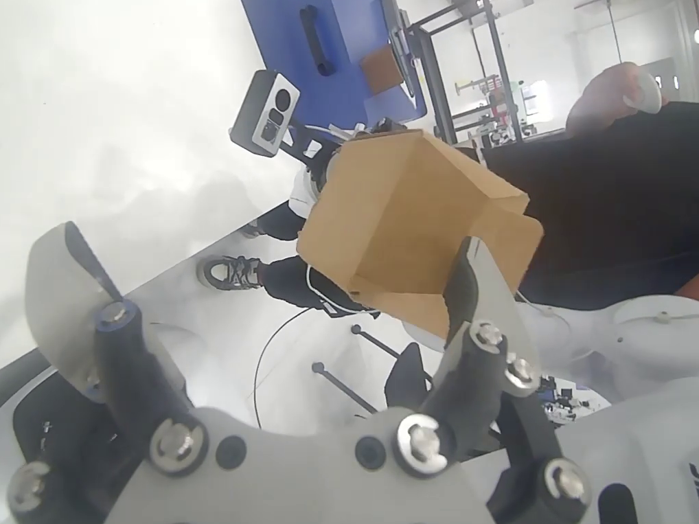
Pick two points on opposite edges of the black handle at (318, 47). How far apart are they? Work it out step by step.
Physical size ≈ 14.3 cm
Edge pixels: (306, 6), (327, 75)
Size in pixels = sqrt((327 - 306)^2 + (75 - 6)^2) = 72 px
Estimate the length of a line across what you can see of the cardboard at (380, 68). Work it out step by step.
Physical size ≈ 9.3 cm
Edge pixels: (373, 51), (389, 89)
Size in pixels = sqrt((389 - 373)^2 + (89 - 51)^2) = 41 px
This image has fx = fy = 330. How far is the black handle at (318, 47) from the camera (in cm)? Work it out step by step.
Distance = focal length * physical size / size in pixels = 330 * 14.3 / 72 = 65.5 cm
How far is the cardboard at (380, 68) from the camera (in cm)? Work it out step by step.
Distance = focal length * physical size / size in pixels = 330 * 9.3 / 41 = 74.9 cm
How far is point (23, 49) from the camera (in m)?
0.337
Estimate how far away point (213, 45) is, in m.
0.577
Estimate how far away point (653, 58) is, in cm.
470.3
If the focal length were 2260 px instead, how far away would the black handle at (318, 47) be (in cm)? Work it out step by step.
Distance = focal length * physical size / size in pixels = 2260 * 14.3 / 72 = 448.9 cm
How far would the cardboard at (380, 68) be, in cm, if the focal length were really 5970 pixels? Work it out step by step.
Distance = focal length * physical size / size in pixels = 5970 * 9.3 / 41 = 1354.2 cm
